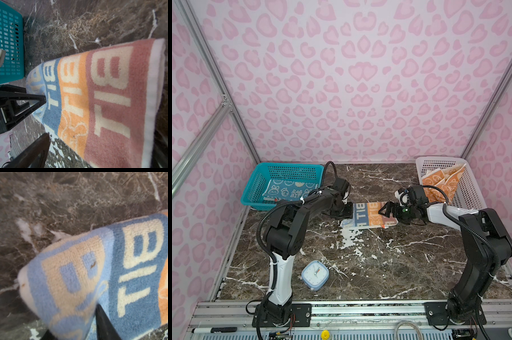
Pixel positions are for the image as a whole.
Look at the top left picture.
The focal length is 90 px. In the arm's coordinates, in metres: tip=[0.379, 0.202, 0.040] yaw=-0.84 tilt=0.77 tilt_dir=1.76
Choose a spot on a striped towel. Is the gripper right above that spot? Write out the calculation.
Striped towel: at (106, 94)
Where the gripper would land: (102, 131)
Error right in the image ≈ 0.005 m
Error up in the image ≈ 0.040 m
Image right, in the arm's axes = (cos(yaw), sin(yaw)) = (cos(-0.84), sin(-0.84)) = (0.667, -0.745)
Image up, in the arm's axes = (-sin(yaw), cos(yaw)) = (0.745, 0.667)
Move = error right * image right + error up * image up = 0.005 * (0.667, -0.745) + 0.040 * (0.745, 0.667) = (0.033, 0.023) m
New position = tip + move = (0.379, 0.202) + (0.033, 0.023) = (0.412, 0.225) m
Distance to move = sqrt(0.033^2 + 0.023^2) = 0.040 m
Lined up (within 0.02 m)? 0.040 >= 0.02, so no
